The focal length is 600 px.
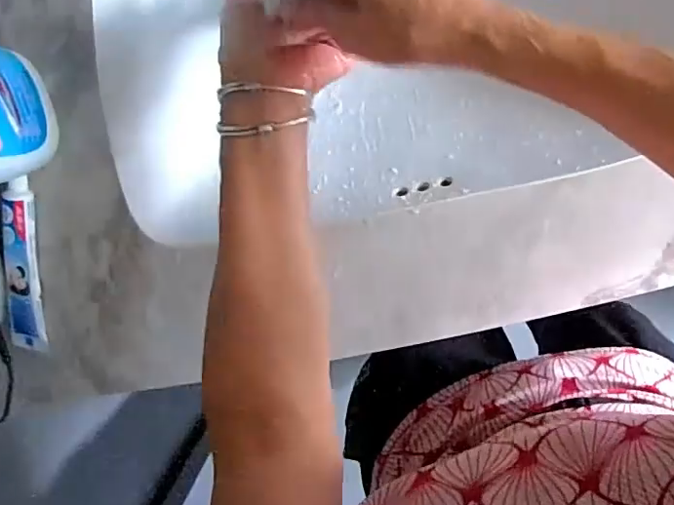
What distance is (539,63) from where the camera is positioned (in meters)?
0.258

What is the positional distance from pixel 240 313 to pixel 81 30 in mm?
263

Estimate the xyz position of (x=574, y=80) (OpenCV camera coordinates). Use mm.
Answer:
(109, -81, 257)

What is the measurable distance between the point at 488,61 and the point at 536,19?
0.101ft

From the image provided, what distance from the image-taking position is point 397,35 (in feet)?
0.904

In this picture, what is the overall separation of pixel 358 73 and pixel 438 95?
81 millimetres

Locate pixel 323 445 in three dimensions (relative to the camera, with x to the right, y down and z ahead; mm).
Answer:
(-11, 108, 328)

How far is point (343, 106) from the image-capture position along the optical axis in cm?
51.2

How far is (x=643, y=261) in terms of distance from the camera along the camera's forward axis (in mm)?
409

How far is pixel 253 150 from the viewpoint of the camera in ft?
1.122

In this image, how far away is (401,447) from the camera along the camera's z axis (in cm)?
41.0

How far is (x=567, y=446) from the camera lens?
0.252m

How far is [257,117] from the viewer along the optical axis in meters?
0.342

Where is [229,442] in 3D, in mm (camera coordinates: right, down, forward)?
(-64, 104, 321)

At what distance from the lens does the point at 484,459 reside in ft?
0.865
